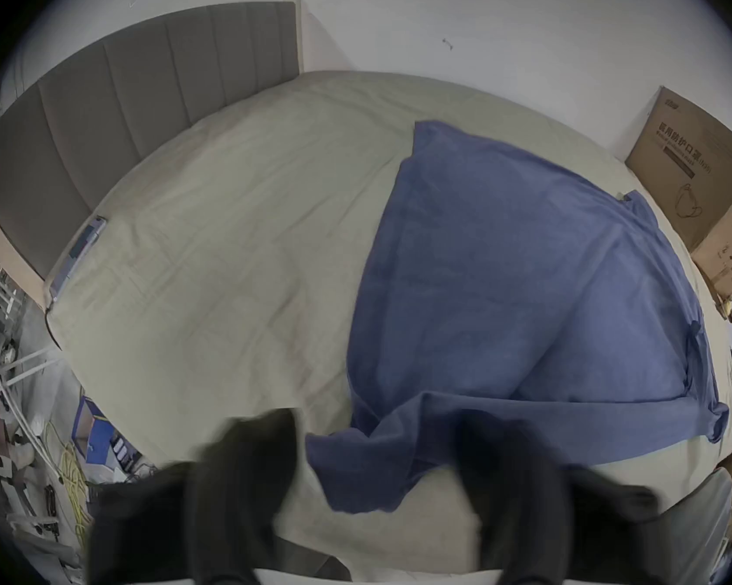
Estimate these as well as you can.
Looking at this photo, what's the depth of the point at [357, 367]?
Somewhere near 13.8cm.
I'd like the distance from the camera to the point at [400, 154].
It's roughly 28.0cm from the lens.
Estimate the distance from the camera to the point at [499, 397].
Looks like 12.3cm.
